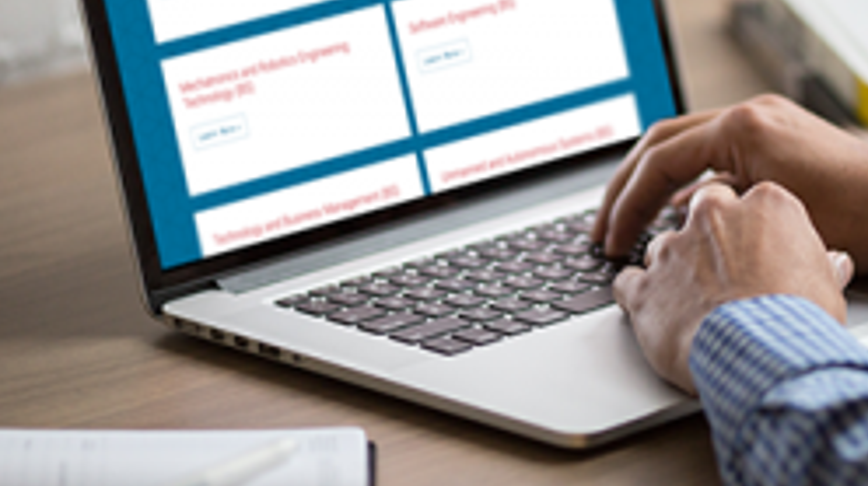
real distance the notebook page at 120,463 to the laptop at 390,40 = 27.0 cm
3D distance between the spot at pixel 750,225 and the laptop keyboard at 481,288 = 13.1 cm
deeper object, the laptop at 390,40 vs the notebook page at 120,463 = the laptop
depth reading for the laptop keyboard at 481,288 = 118.2 cm
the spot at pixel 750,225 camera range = 113.3 cm
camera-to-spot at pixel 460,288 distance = 118.3 cm
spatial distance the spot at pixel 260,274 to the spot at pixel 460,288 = 9.0 cm
